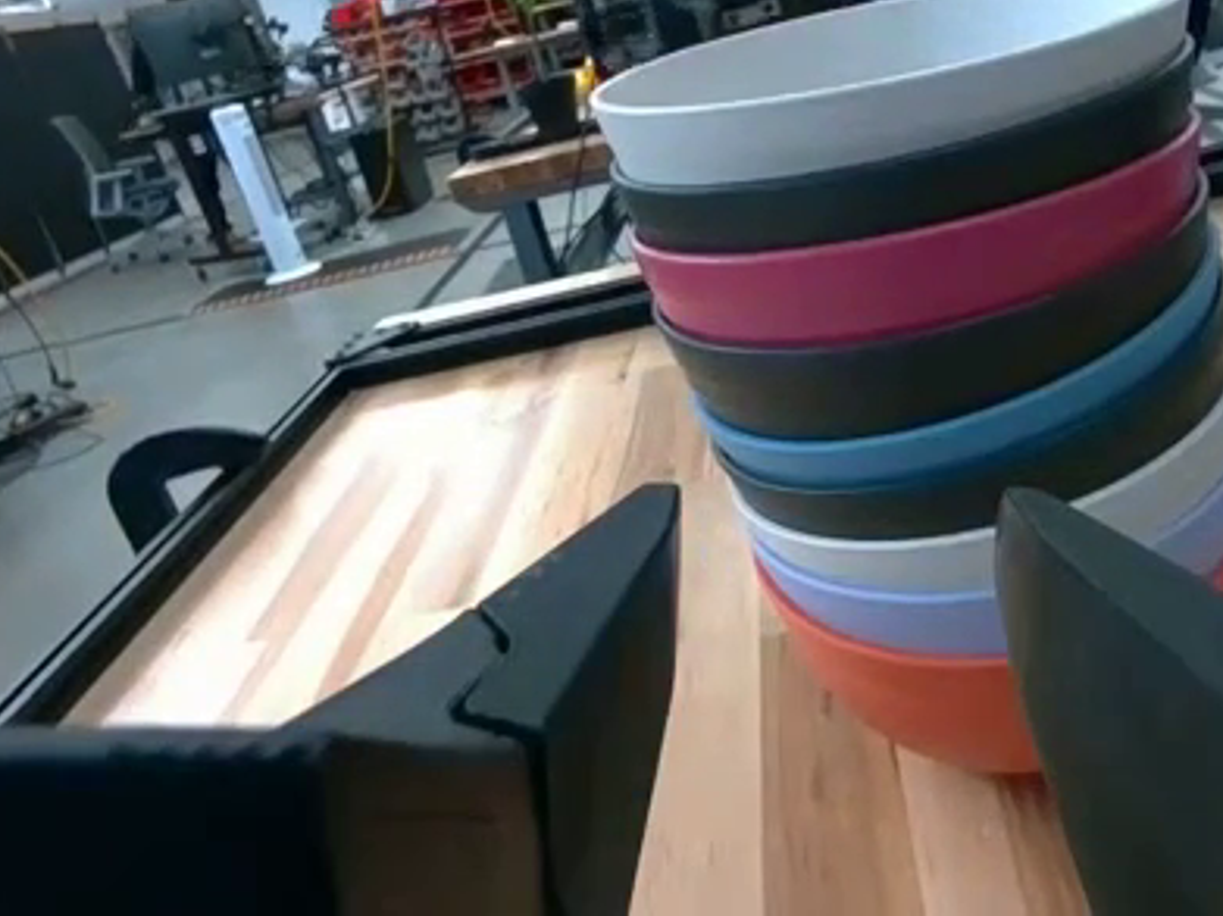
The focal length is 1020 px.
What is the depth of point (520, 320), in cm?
83.6
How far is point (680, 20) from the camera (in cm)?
54.1
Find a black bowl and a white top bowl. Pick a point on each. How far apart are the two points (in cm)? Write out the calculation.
Black bowl: at (914, 192), depth: about 20.2 cm
White top bowl: at (814, 104), depth: about 19.7 cm
Offset across the image: about 2.6 cm
Depth offset = 20.2 - 19.7 = 0.5 cm
Distance = sqrt(offset across the image^2 + depth offset^2) = sqrt(2.6^2 + 0.5^2) = 2.6 cm
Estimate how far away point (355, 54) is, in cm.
533.6
